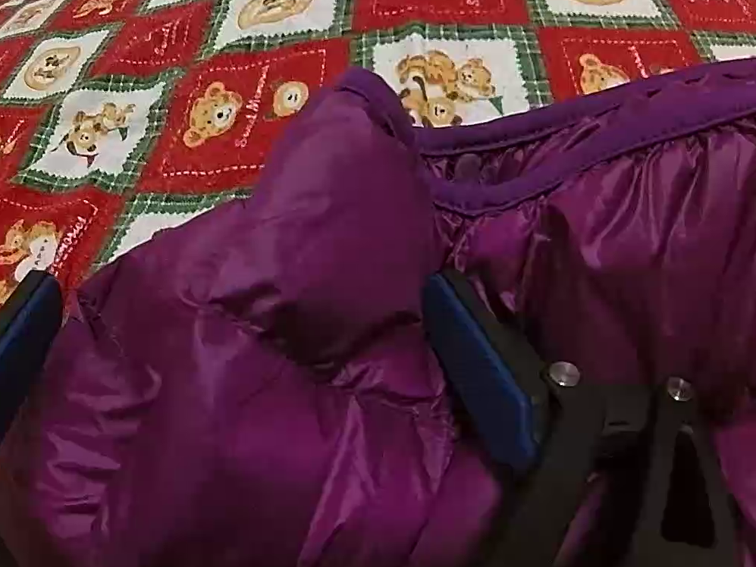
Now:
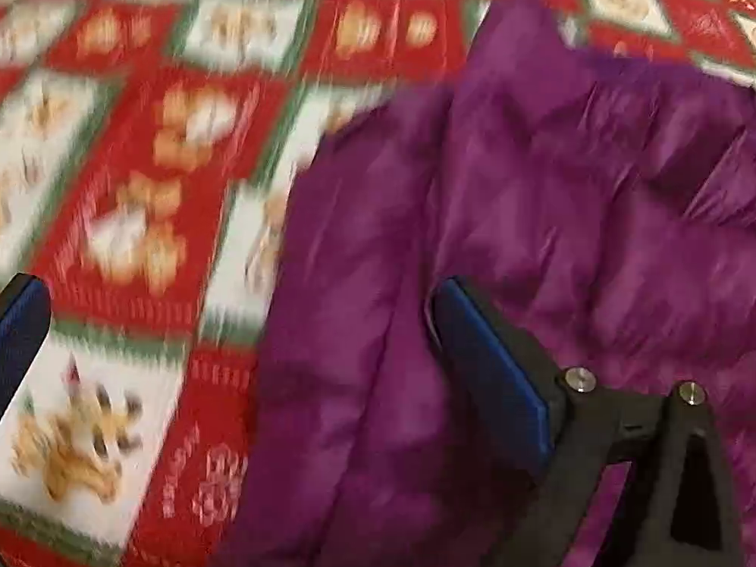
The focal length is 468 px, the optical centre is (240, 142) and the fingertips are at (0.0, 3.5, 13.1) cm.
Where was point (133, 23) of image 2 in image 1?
[8, 132]
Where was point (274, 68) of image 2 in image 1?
[106, 181]
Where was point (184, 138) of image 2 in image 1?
[13, 277]
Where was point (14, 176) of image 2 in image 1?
out of view
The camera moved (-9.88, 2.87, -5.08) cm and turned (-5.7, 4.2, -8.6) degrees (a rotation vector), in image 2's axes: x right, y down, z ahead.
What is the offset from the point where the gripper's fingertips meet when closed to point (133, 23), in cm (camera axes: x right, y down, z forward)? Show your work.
Match in image 1: (8, 132)
Lens distortion: too large to triangulate
Depth by eye ≈ 32.6 cm
Right of the camera ≈ -7.8 cm
Down from the camera ≈ -8.7 cm
Offset = (right, down, depth) − fingertips = (-7.8, -8.7, 32.6) − (0.0, 3.5, 13.1) = (-7.8, -12.2, 19.5) cm
Between the fingers? no
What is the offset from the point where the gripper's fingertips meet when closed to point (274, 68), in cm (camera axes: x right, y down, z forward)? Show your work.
Match in image 1: (106, 181)
Lens distortion: small
Corrected for the turn = (106, 181) rotated by (5.7, -4.2, 8.6) degrees = (67, 111)
Shift in x = 67 − 274 = -207 px
Pixels from centre = 67 − 240 = -173 px
Depth = (focal length × move right − pixels from centre × move ahead) / shift = (468 × (-9.88) − (-173) × (-5.08)) / (-207) = (-4623.84 − 878.84) / (-207) = -5502.68 / (-207) = 26.6 cm
Right of the camera = (x − centre x) × depth / focal length = (274 − 240) × 26.6 / 468 = 1.9 cm
Down from the camera = (y − centre y) × depth / focal length = (68 − 142) × 26.6 / 468 = -4.2 cm
Offset = (right, down, depth) − fingertips = (1.9, -4.2, 26.6) − (0.0, 3.5, 13.1) = (1.9, -7.7, 13.5) cm
Between the fingers? no
